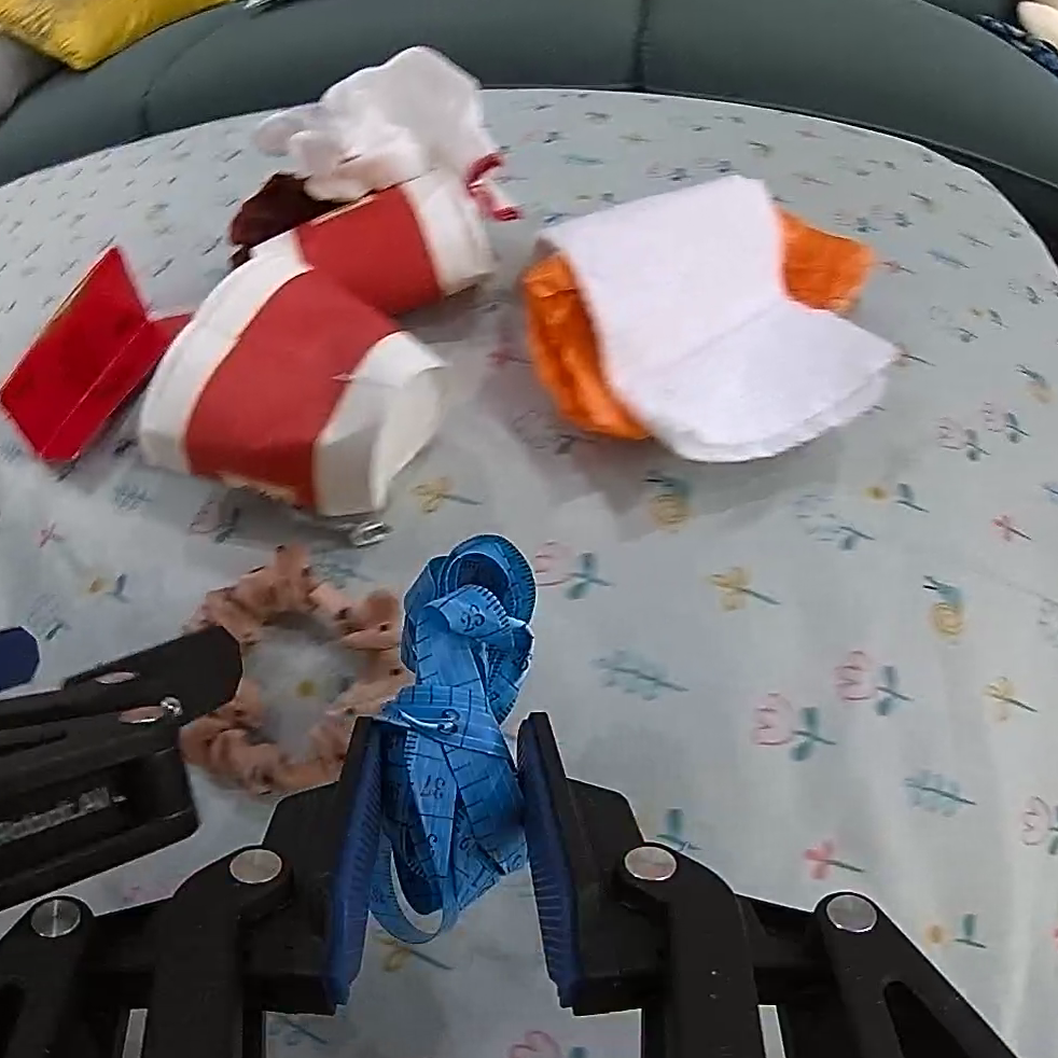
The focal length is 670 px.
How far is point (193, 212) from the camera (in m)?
0.341
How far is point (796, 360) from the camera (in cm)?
19.6
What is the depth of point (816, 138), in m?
0.291
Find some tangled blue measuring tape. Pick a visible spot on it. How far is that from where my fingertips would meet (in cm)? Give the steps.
Where the fingertips would meet: pixel (458, 760), depth: about 12.9 cm
Tangled blue measuring tape: pixel (451, 791), depth: about 10.8 cm
Forward = object depth - fingertip depth = 10.8 - 12.9 = -2.1 cm
Right of the fingertips: about -0.1 cm
Down from the fingertips: about 0.0 cm
Distance = sqrt(forward^2 + right^2 + down^2) = sqrt((-2.1)^2 + (-0.1)^2 + 0.0^2) = 2.1 cm
